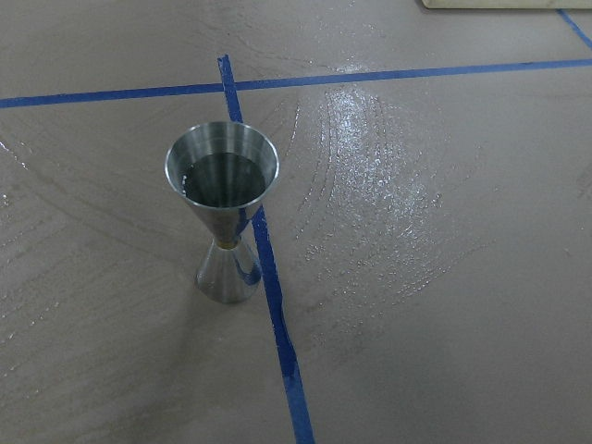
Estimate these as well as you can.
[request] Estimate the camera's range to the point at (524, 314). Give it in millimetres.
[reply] Roughly 291 mm.
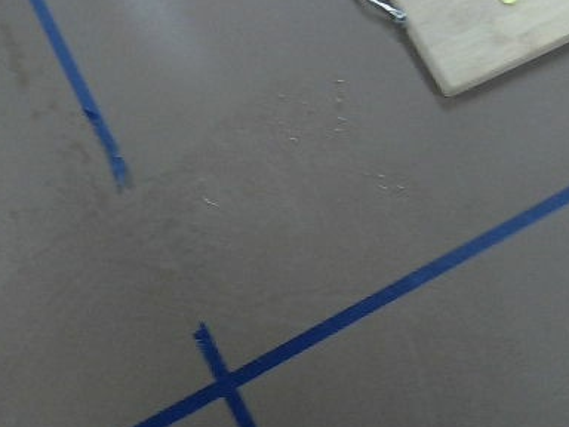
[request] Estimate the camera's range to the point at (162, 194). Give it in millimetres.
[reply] Roughly 487 mm.
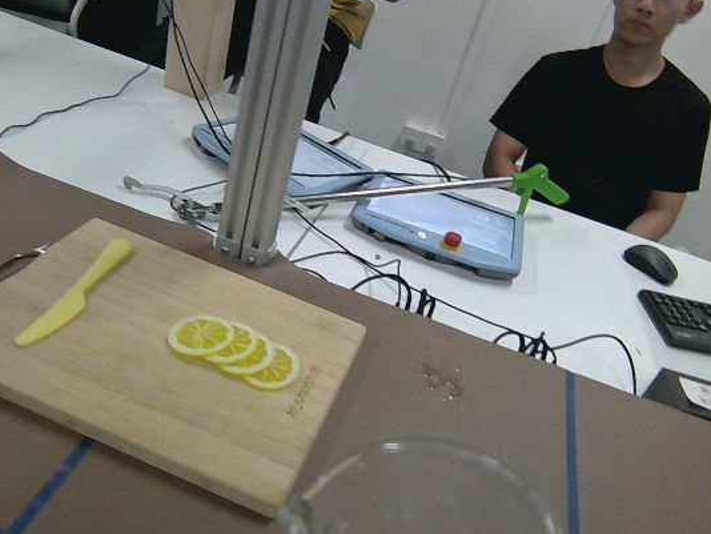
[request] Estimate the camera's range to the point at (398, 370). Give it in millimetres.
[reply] Roughly 633 mm.
